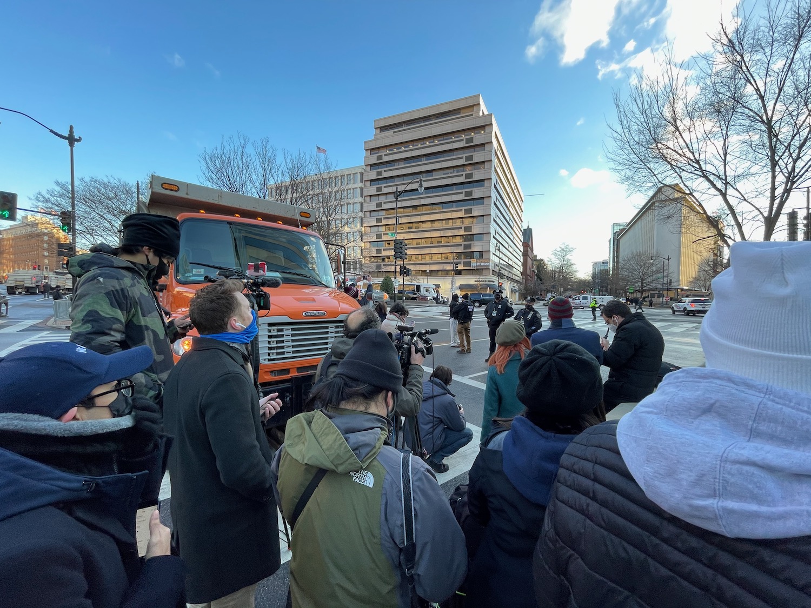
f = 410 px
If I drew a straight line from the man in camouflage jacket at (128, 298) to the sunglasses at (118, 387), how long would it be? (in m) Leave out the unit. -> 0.842
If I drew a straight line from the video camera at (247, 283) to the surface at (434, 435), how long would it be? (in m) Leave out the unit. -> 1.267
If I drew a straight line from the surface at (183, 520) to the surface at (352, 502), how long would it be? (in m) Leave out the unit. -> 0.617
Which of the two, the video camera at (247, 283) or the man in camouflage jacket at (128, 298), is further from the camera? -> video camera
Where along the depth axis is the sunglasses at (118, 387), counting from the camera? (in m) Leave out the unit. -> 0.982
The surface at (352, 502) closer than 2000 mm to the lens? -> yes
